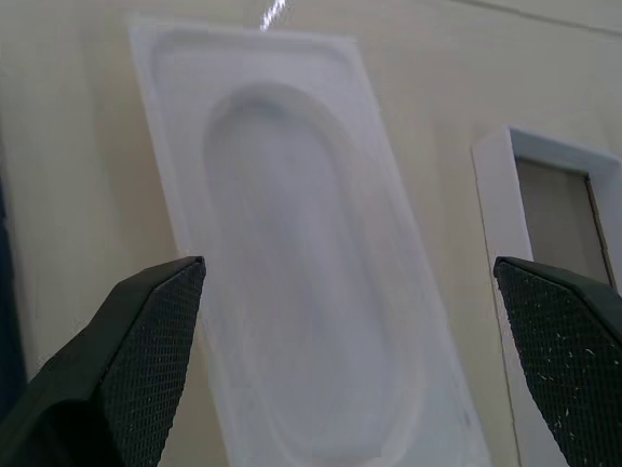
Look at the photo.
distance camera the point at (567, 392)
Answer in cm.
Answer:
~7.4 centimeters
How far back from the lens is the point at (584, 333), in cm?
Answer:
~6.9 centimeters
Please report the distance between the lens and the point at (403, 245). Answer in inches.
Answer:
~6.9 inches
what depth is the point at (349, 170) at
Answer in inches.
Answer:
~7.0 inches
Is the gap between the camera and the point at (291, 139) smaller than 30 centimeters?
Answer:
Yes
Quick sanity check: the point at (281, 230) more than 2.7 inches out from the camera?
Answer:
Yes
